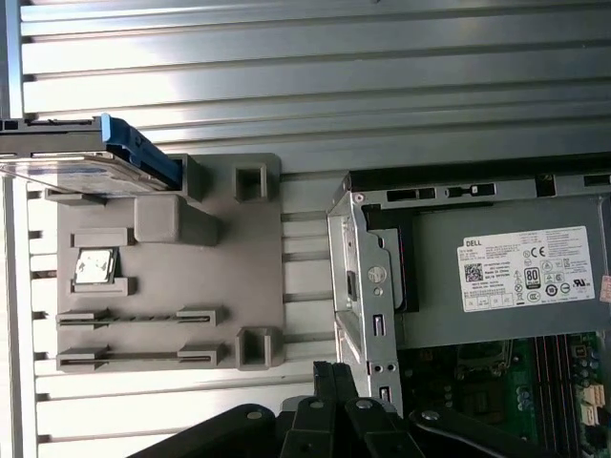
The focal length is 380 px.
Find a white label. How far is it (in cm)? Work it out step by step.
Pixel: (518, 269)
Edge pixels: (460, 275), (590, 261)
Apparent size = √((590 - 460)² + (275 - 261)²) = 131 px
Real size ≈ 7.7 cm
Distance from the camera = focal length · real size / apparent size = 380 · 7.7 / 131 = 22.3 cm
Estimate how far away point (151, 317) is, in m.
0.36
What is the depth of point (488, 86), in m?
0.38
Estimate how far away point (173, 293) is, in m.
0.36
